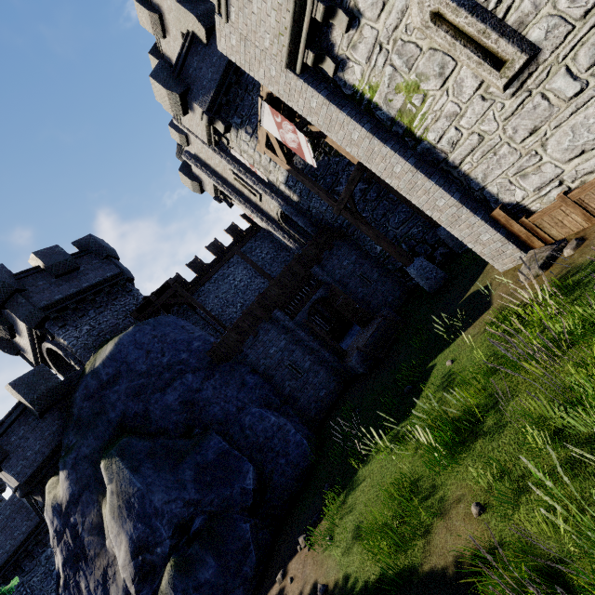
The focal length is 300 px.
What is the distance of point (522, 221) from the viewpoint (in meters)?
7.36

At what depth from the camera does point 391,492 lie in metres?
5.51

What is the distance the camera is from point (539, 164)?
255 inches

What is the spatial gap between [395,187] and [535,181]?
10.7 feet

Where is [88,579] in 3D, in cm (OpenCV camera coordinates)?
(-671, 907, 956)

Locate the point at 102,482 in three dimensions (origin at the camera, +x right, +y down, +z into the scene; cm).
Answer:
(-689, 653, 1053)

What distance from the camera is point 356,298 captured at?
49.6 ft

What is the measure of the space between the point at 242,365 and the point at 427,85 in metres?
11.5

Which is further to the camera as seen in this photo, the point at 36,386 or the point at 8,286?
the point at 8,286

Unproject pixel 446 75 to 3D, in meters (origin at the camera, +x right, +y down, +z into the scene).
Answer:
(3.20, -4.75, 6.38)

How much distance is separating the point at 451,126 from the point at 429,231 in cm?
779

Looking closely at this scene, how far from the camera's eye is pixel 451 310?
9547mm

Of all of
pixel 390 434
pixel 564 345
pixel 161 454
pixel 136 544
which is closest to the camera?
pixel 564 345

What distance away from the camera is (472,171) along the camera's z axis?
7488mm

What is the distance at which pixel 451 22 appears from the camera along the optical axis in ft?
18.6

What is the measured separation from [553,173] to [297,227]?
573 inches

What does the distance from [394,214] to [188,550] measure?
49.0 feet

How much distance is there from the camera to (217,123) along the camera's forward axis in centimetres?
1569

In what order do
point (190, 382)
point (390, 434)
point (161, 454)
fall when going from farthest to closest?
point (190, 382)
point (161, 454)
point (390, 434)

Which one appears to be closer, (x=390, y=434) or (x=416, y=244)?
(x=390, y=434)

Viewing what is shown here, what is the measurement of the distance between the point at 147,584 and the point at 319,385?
27.7 feet

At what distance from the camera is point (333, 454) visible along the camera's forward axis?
31.2ft
